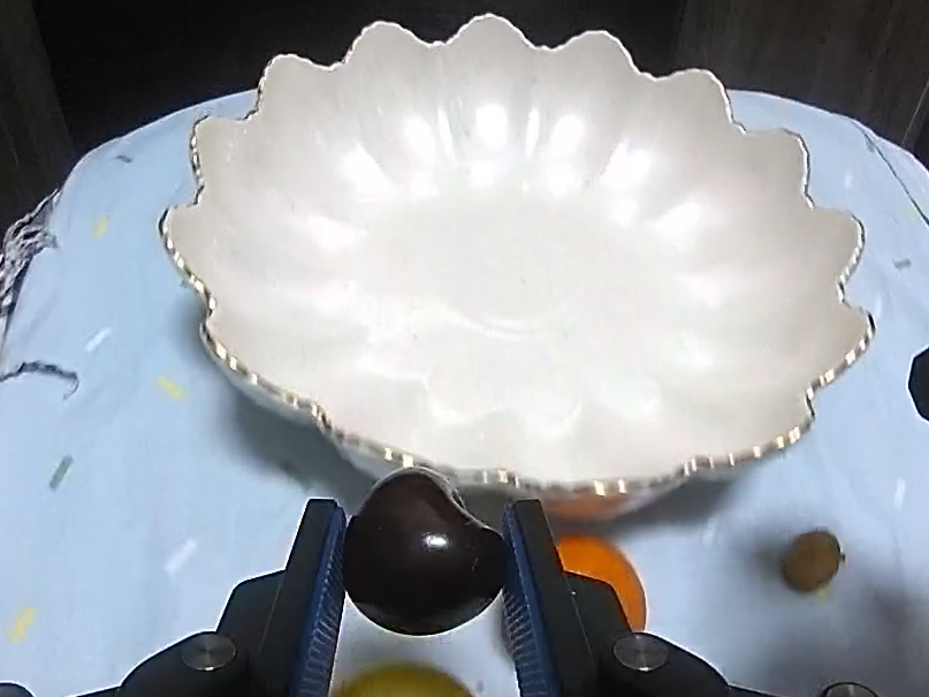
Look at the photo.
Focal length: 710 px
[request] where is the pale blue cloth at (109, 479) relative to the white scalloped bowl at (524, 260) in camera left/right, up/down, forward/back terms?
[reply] 6.5 inches left, 3.5 inches down and 3.0 inches back.
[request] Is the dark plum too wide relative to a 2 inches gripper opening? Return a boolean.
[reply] False
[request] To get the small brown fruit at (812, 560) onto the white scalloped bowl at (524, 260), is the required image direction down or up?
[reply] Up.
